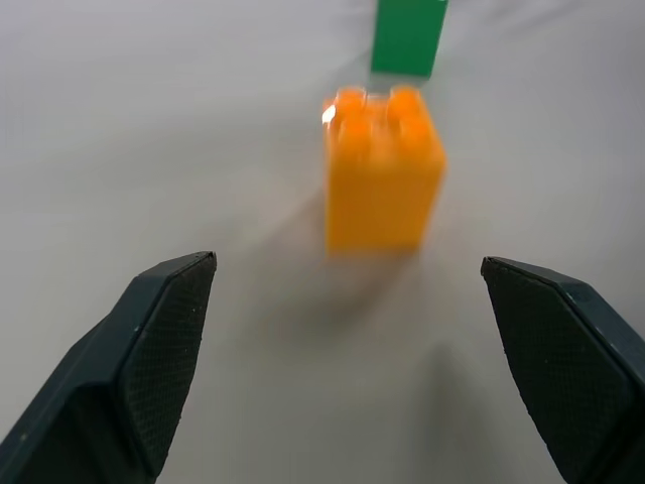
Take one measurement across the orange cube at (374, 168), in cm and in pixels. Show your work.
Real size ≈ 3.4 cm
Edge pixels: (328, 170), (445, 167)
Apparent size = √((445 - 328)² + (170 - 167)²) = 117 px
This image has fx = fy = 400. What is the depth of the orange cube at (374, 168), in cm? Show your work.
Distance from the camera = focal length × real size / apparent size = 400 × 3.4 / 117 = 11.6 cm
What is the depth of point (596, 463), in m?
0.061
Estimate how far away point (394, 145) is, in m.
0.116
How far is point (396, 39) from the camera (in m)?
0.204
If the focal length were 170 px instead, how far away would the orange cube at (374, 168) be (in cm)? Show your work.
Distance from the camera = focal length × real size / apparent size = 170 × 3.4 / 117 = 4.9 cm
